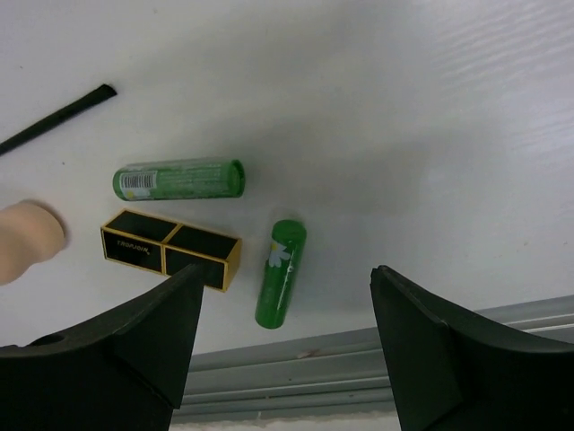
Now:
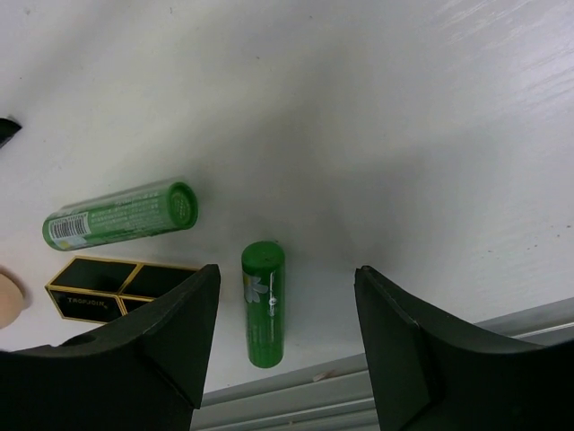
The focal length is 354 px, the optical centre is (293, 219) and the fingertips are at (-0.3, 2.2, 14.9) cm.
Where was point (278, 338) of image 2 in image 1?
[284, 304]
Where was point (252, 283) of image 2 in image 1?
[278, 249]
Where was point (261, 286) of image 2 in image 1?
[284, 254]
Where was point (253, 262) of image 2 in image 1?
[281, 234]
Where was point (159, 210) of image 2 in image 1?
[220, 178]
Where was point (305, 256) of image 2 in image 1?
[324, 234]
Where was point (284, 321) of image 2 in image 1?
[293, 290]
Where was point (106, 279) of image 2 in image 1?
[152, 230]
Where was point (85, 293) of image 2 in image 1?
[134, 238]
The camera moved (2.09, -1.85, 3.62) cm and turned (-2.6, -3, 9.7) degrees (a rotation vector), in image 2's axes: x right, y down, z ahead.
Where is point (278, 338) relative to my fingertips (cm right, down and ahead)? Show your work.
Match in image 1: (284, 304)
Lens distortion: small
Corrected for the turn = (284, 304) rotated by (2.6, 3, -9.7) degrees = (315, 286)
Parallax in y = 286 - 338 = -52 px
Pixels from centre = 286 - 219 = 67 px
Depth = (focal length * move down - pixels from centre * move ahead) / parallax = (354 * (-1.85) - 67 * 3.62) / (-52) = (-654.9 - 242.54) / (-52) = -897.44 / (-52) = 17.3 cm
Right of the camera = (x - centre x) * depth / focal length = (278 - 293) * 17.3 / 354 = -0.7 cm
Down from the camera = (y - centre y) * depth / focal length = (338 - 219) * 17.3 / 354 = 5.8 cm
From the fingertips = (right, down, depth) - fingertips = (-0.7, 5.8, 17.3) - (-0.3, 2.2, 14.9) = (-0.4, 3.6, 2.4) cm
If I closed now, would that point be between the fingertips? no
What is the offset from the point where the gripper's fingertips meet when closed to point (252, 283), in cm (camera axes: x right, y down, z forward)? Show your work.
Match in image 1: (278, 249)
Lens distortion: small
Corrected for the turn = (278, 249) rotated by (2.6, 3, -9.7) degrees = (300, 233)
Parallax in y = 233 - 283 = -50 px
Pixels from centre = 233 - 219 = 14 px
Depth = (focal length * move down - pixels from centre * move ahead) / parallax = (354 * (-1.85) - 14 * 3.62) / (-50) = (-654.9 - 50.68) / (-50) = -705.58 / (-50) = 14.1 cm
Right of the camera = (x - centre x) * depth / focal length = (252 - 293) * 14.1 / 354 = -1.6 cm
Down from the camera = (y - centre y) * depth / focal length = (283 - 219) * 14.1 / 354 = 2.5 cm
From the fingertips = (right, down, depth) - fingertips = (-1.6, 2.5, 14.1) - (-0.3, 2.2, 14.9) = (-1.3, 0.3, -0.8) cm
If I closed now, would that point be between the fingertips? yes
